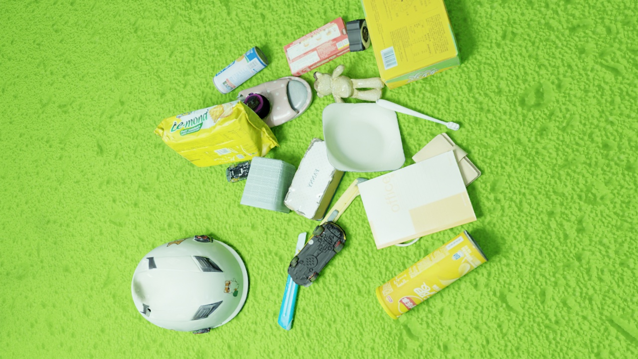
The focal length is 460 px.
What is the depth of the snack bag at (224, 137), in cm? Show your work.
Opposite edges: (155, 130), (278, 145)
Real size across the line of sight ≈ 28.1 cm
Size in the image = √((278 - 155)² + (145 - 130)²) = 124 px
Depth = focal length · real size / size in the image = 460 · 28.1 / 124 = 104.2 cm
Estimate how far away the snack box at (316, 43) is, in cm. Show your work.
Opposite edges: (287, 62), (346, 33)
Real size across the line of sight ≈ 15.0 cm
Size in the image = √((346 - 287)² + (62 - 33)²) = 66 px
Depth = focal length · real size / size in the image = 460 · 15.0 / 66 = 104.5 cm
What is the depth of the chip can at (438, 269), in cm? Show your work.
Opposite edges: (382, 307), (477, 244)
Real size across the line of sight ≈ 21.8 cm
Size in the image = √((477 - 382)² + (307 - 244)²) = 114 px
Depth = focal length · real size / size in the image = 460 · 21.8 / 114 = 88.0 cm
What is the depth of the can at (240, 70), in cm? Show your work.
Opposite edges: (216, 87), (263, 53)
Real size across the line of sight ≈ 14.1 cm
Size in the image = √((263 - 216)² + (87 - 53)²) = 58 px
Depth = focal length · real size / size in the image = 460 · 14.1 / 58 = 111.8 cm
